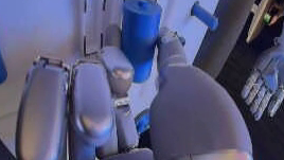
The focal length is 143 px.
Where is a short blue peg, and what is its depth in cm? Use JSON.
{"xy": [203, 15], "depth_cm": 17.8}
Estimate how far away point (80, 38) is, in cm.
11.9
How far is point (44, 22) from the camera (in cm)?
9.3
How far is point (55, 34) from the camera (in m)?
0.103
